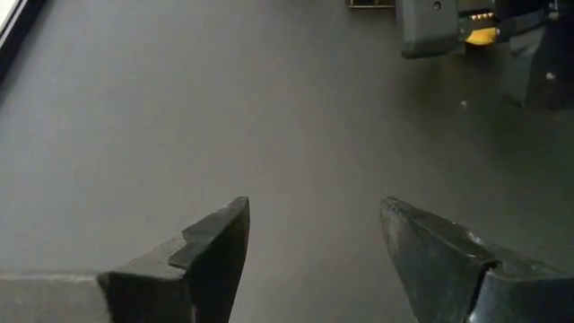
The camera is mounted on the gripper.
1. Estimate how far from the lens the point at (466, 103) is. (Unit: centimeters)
28.6 centimeters.
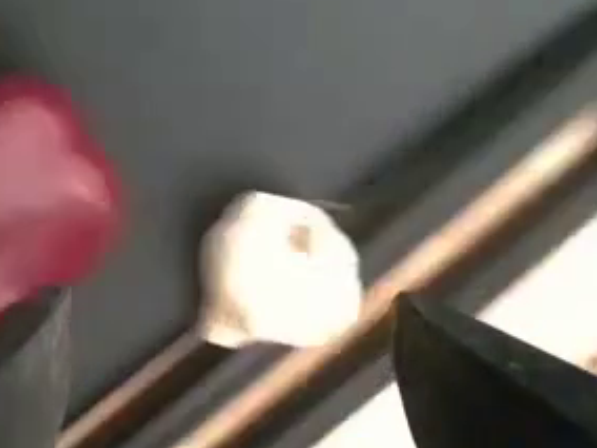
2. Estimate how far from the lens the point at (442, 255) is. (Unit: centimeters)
28.9 centimeters.
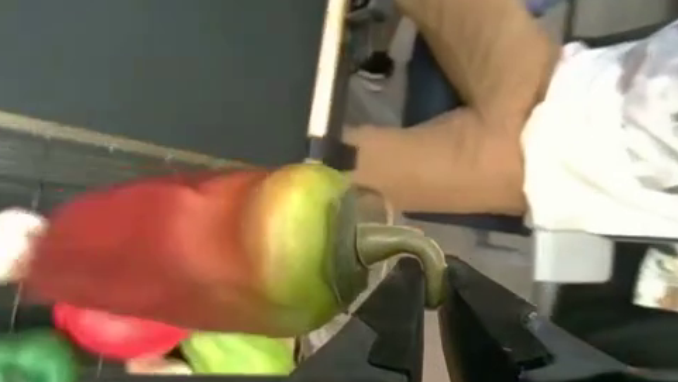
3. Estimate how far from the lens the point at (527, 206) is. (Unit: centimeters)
79.8 centimeters.
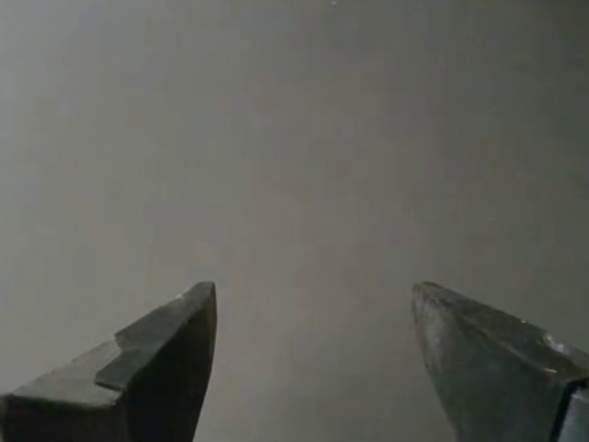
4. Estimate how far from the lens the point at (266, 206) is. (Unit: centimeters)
28.0 centimeters.
